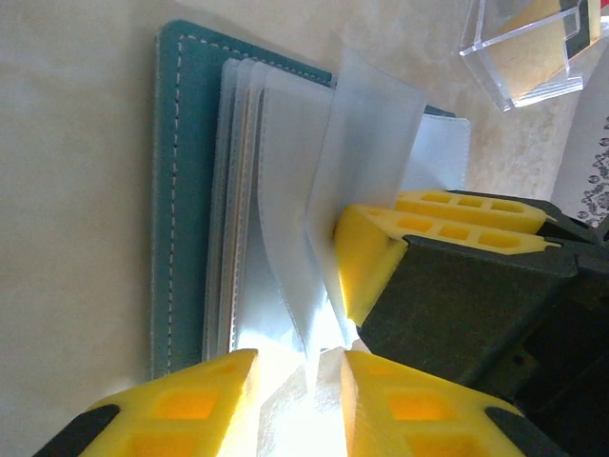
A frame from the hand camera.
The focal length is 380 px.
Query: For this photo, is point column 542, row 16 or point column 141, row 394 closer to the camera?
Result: point column 141, row 394
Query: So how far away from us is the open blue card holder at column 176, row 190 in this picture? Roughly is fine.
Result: approx. 81mm
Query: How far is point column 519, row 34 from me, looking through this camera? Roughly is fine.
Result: approx. 184mm
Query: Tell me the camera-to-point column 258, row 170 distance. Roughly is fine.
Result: approx. 90mm
